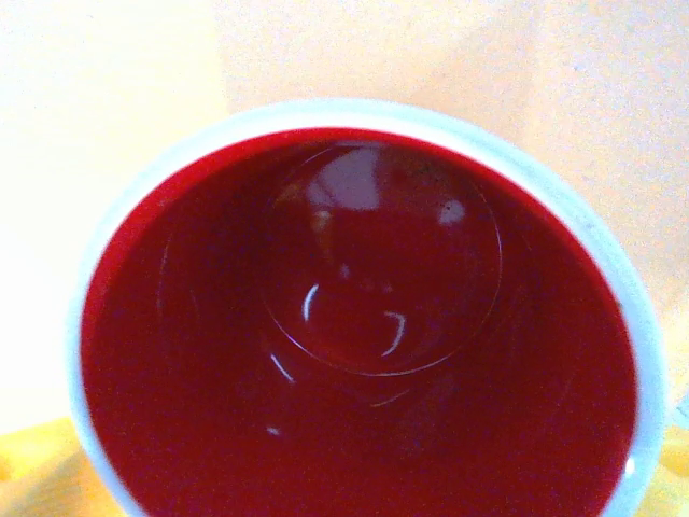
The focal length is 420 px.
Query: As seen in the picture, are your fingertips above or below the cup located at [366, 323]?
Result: below
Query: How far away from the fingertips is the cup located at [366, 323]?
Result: 41 mm
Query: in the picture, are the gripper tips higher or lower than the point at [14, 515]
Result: higher
